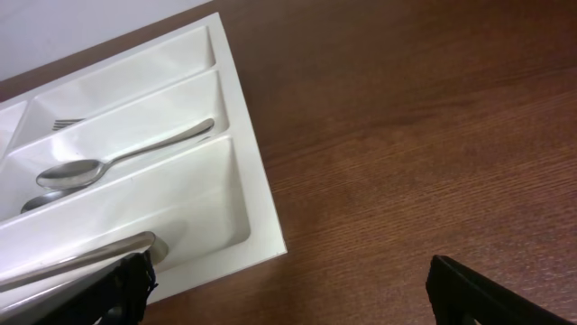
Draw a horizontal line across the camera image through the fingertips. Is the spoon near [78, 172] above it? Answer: yes
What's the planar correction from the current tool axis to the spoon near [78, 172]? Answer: left: 8.7 inches and down: 2.7 inches
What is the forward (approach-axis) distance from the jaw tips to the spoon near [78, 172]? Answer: 7.9 inches
